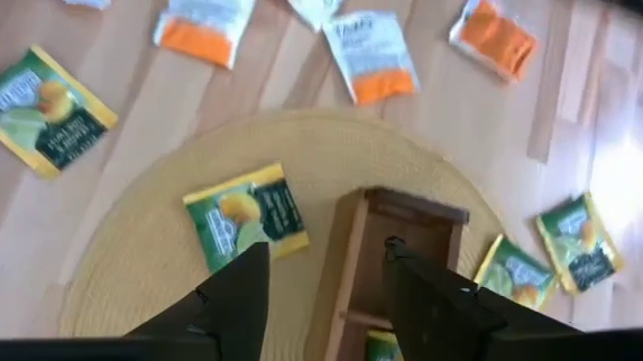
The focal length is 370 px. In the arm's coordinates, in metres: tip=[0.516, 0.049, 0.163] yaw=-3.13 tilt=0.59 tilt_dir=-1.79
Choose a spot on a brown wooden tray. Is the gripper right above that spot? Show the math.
Brown wooden tray: at (370, 269)
Spot straight below the gripper: (278, 270)
Offset right in the picture ≈ 0.070 m
Offset up in the picture ≈ 0.001 m
Picture right, in the arm's axes = (cos(yaw), sin(yaw)) = (cos(-3.13), sin(-3.13)) = (-1.000, -0.012)
Picture up, in the arm's axes = (-sin(yaw), cos(yaw)) = (0.012, -1.000)
Move = offset right × picture right + offset up × picture up = 0.070 × (-1.000, -0.012) + 0.001 × (0.012, -1.000) = (-0.070, -0.002) m
Goal = tip + move = (0.516, 0.049) + (-0.070, -0.002) = (0.446, 0.047) m
Distance to move = √((-0.070)² + (-0.002)²) = 0.070 m
Lined up (within 0.02 m)? 0.070 ≥ 0.02, so no
